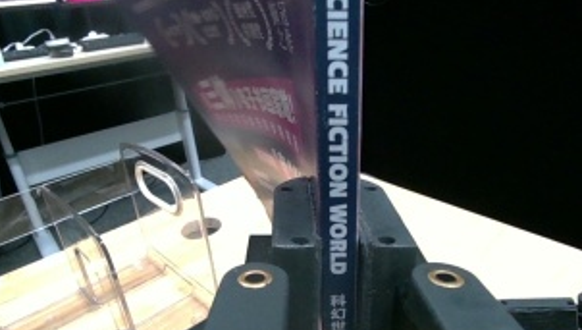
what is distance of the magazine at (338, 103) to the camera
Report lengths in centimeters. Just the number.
7.4
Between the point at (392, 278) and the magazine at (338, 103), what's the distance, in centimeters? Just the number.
3.5
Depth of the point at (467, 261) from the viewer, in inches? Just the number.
17.2
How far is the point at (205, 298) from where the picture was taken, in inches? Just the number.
15.7
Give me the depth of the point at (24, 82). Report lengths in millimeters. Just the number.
1682
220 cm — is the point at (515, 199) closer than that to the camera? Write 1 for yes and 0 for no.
1
